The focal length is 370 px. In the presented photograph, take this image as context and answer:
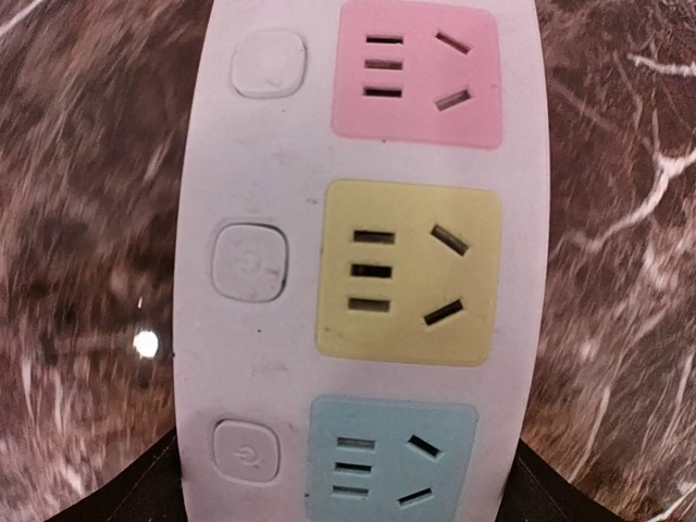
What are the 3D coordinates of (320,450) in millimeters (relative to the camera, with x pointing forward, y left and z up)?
(74, 4, -41)

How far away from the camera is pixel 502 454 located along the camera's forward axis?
0.071 m

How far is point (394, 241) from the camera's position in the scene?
0.072 meters

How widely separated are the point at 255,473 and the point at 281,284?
45 mm

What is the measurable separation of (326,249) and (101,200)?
8.1 cm

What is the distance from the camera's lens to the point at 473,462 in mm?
71

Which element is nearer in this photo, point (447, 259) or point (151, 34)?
point (447, 259)

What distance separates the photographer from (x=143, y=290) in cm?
10.3

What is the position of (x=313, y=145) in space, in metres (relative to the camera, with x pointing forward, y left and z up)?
(0.072, 0.005, 0.023)

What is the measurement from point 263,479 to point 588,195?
127 millimetres

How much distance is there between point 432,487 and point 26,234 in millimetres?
150

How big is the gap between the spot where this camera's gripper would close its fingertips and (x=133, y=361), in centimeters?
7.0

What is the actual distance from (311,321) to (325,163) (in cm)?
3.1

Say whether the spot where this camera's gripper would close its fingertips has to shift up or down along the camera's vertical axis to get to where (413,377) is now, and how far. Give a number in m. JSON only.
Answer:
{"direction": "up", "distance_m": 0.029}

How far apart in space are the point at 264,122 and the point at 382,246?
0.116ft

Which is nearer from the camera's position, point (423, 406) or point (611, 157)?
point (423, 406)

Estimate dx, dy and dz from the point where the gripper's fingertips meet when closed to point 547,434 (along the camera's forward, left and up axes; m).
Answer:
(0.012, -0.072, -0.008)

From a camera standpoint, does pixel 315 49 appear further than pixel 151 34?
No

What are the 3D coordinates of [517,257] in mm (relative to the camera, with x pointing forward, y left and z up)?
(69, -36, 1)

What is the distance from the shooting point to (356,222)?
0.236 ft

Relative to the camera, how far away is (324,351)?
2.87 inches

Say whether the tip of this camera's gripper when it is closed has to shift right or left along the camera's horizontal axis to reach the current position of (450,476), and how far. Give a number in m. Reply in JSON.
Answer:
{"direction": "right", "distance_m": 0.025}

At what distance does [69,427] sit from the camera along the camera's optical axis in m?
0.105

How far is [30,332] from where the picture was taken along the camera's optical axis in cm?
10.4

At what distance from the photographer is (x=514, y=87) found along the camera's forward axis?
0.070 meters
